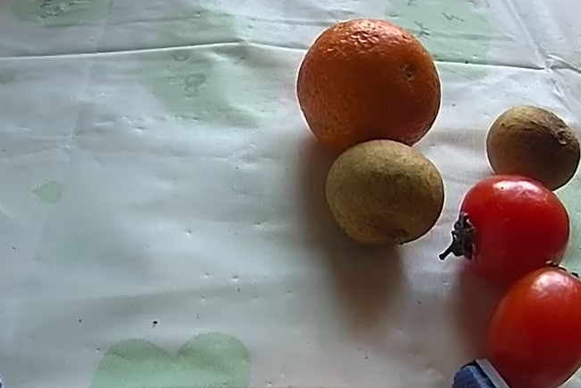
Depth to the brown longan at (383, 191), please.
approximately 12.0 cm
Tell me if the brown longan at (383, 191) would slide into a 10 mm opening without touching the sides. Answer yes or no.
no
